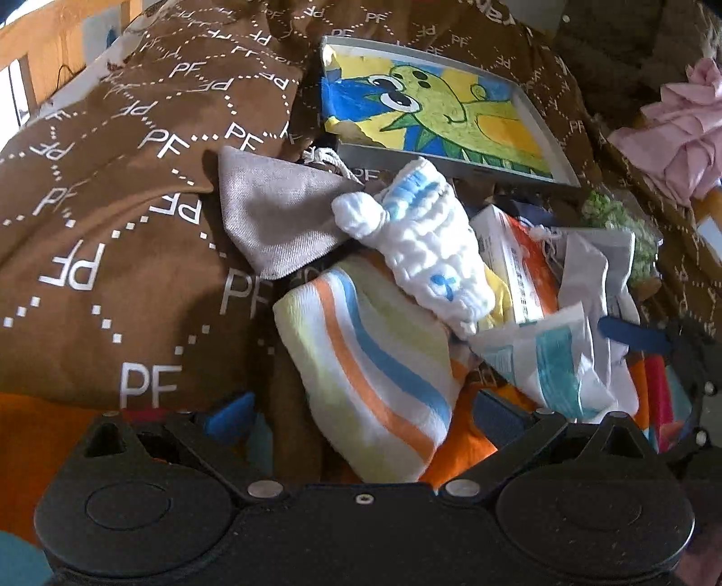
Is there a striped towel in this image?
Yes.

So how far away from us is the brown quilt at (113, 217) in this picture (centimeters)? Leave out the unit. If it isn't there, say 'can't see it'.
13.3

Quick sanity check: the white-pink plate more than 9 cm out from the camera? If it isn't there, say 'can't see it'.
can't see it

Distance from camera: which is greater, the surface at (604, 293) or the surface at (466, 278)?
surface at (604, 293)

